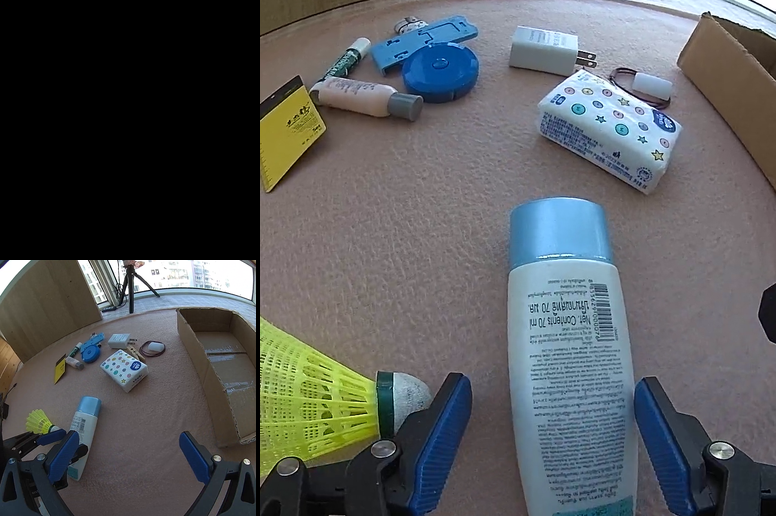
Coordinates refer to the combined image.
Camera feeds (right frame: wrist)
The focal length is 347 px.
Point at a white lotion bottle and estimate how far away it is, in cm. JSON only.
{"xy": [571, 389], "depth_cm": 11.4}
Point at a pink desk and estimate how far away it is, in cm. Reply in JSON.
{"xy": [382, 253], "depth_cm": 14.5}
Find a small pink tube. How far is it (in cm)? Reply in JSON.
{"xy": [363, 96], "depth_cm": 15.7}
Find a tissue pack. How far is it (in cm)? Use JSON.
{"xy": [607, 138], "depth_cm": 16.7}
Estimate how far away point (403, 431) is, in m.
0.083
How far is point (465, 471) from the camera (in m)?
0.121
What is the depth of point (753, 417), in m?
0.155
